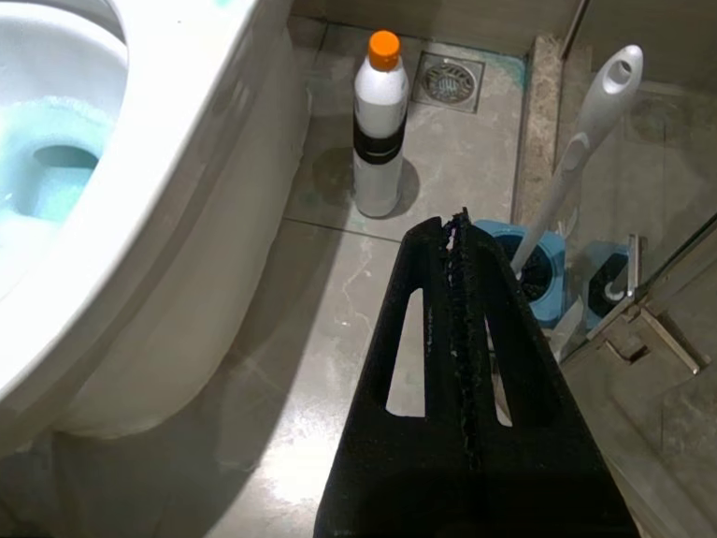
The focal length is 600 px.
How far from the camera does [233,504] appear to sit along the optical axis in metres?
0.666

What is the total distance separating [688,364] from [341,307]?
0.439 metres

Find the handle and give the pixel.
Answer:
[583,150]

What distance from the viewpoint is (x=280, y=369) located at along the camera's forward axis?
729mm

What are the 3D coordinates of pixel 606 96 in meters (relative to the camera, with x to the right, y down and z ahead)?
(0.154, -0.106, 0.367)

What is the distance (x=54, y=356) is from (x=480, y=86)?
74.5 cm

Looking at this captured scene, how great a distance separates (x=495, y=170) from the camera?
2.781 ft

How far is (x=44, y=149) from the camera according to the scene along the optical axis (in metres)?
0.588

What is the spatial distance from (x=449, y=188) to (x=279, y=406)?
1.212 ft

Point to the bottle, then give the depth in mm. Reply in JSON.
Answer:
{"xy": [380, 123], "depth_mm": 641}

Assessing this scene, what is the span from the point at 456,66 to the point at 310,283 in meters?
0.416

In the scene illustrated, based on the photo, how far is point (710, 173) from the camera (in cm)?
33.3

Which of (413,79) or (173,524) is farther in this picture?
(413,79)

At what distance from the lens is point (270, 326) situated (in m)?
0.752

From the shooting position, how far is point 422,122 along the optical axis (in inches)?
34.47

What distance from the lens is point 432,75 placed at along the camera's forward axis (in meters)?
0.912

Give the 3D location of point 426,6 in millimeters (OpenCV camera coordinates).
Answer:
(101, -386, 886)

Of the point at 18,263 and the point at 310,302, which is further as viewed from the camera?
the point at 310,302

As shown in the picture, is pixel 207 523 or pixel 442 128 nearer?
pixel 207 523
